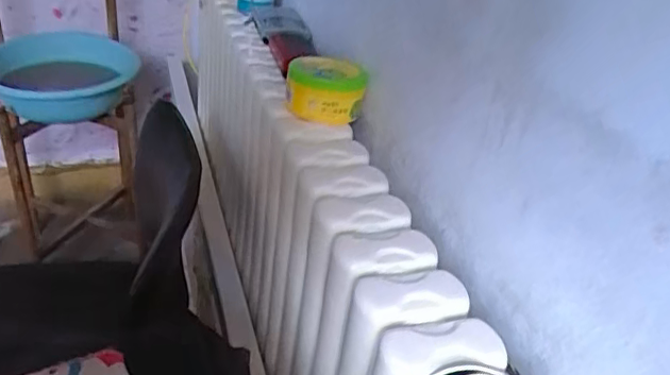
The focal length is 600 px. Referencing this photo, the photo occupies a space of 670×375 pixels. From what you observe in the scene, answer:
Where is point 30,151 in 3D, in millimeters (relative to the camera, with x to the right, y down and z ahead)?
(-878, -104, 1727)

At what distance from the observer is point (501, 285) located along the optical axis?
50.1cm

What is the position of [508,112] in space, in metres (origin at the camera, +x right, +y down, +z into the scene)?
(0.140, -0.061, 0.485)

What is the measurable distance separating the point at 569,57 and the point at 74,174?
158.7 centimetres

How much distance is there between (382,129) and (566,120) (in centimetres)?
32.4

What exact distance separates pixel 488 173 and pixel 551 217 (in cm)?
8.8

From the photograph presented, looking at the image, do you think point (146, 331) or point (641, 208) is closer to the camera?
point (641, 208)

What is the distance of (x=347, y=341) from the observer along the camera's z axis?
512mm

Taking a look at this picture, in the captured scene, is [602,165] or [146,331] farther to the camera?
[146,331]

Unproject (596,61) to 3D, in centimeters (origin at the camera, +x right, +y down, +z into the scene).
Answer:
(17.3, -8.4, 39.8)

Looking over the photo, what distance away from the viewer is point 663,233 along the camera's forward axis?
13.67 inches

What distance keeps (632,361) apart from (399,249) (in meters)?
0.214

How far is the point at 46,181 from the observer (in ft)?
5.800

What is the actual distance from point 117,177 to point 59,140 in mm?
190

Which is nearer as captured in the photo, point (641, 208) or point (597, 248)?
point (641, 208)

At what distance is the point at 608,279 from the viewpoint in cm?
39.1

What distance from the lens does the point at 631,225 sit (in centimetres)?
37.1

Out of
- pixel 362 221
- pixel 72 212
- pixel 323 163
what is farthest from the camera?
pixel 72 212

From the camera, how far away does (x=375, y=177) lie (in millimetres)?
649

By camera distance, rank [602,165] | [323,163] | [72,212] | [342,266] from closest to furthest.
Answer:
1. [602,165]
2. [342,266]
3. [323,163]
4. [72,212]

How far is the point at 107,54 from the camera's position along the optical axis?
4.570 ft

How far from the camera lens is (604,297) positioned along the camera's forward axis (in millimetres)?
395

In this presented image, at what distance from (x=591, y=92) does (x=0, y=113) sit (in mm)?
1236
